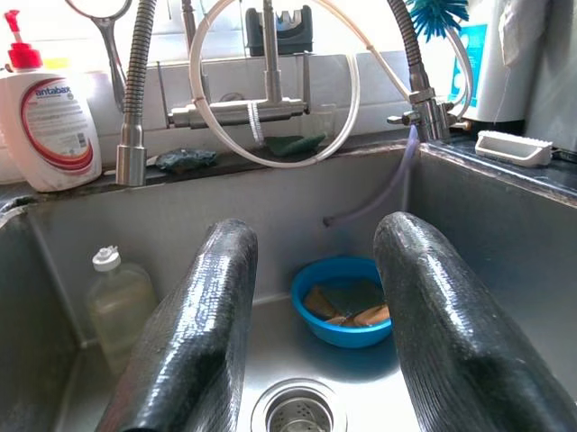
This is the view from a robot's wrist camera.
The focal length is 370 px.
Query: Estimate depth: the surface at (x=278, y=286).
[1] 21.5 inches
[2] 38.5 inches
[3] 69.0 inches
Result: 1
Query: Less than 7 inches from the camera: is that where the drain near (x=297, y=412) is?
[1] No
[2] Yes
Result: 1
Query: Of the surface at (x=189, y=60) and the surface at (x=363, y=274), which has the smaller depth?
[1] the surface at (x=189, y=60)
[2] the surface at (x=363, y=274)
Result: 1
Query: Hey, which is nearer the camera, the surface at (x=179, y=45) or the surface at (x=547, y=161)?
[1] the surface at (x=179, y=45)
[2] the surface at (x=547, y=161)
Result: 2
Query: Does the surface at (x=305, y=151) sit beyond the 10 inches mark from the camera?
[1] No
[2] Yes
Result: 2
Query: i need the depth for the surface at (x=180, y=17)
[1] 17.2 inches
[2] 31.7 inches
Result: 1
